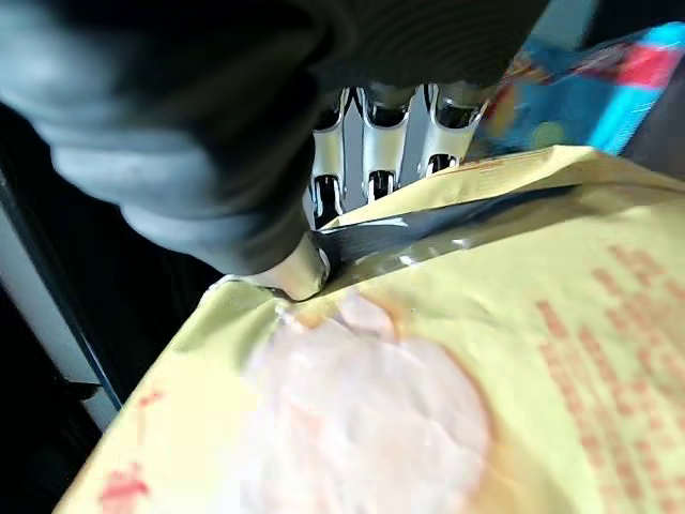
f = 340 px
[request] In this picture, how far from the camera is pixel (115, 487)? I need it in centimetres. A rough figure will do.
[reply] Approximately 10 centimetres.
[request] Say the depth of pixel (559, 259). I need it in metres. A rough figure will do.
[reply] It's about 0.13 metres away.
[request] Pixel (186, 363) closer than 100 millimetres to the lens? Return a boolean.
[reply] false
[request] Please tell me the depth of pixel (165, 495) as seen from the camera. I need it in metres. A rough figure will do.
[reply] It's about 0.09 metres away.
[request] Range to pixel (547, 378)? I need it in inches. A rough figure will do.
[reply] 4 inches, roughly.
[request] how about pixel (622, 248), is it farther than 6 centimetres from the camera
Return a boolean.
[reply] true
